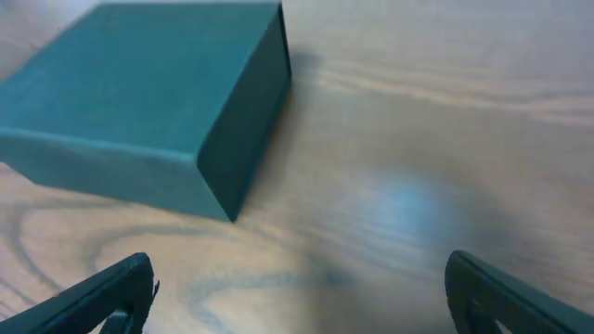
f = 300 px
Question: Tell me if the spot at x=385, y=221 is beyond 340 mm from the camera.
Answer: No.

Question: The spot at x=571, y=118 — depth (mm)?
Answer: About 255 mm.

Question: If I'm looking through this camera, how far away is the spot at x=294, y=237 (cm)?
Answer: 22.0 cm.

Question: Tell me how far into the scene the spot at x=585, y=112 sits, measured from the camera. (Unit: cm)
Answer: It's roughly 25.6 cm from the lens.

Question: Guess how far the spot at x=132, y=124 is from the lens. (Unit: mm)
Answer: Around 191 mm.

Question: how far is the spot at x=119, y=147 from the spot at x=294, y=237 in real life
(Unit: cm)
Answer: Roughly 13.0 cm in a straight line.

